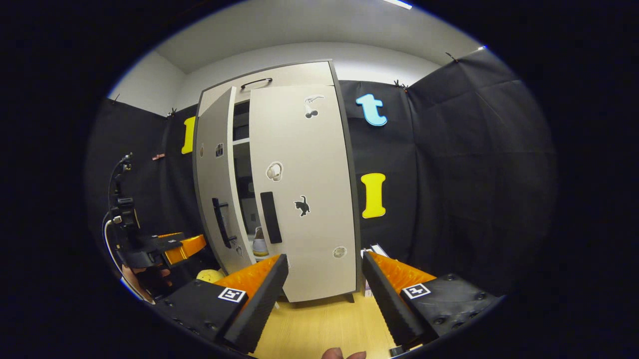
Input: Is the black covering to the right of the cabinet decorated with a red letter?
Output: No, there is no red letter on the black covering.
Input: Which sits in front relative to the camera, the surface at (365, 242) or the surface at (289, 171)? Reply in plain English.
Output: Depth-wise, of the surface at (365, 242) and the surface at (289, 171), the nearer is the surface at (289, 171).
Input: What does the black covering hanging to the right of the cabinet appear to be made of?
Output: Fabric
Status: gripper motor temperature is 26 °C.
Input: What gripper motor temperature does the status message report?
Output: The reported gripper motor temperature is 26 °C.
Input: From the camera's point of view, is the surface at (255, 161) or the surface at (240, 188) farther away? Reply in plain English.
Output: As for the surface at (240, 188) and the surface at (255, 161), the farther away is the surface at (240, 188).
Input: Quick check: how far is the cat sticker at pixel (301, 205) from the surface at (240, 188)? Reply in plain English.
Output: A straight line from the cat sticker at pixel (301, 205) to the surface at (240, 188) would be 49.6 centimeters long.
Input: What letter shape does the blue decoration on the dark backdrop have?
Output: A lowercase letter t
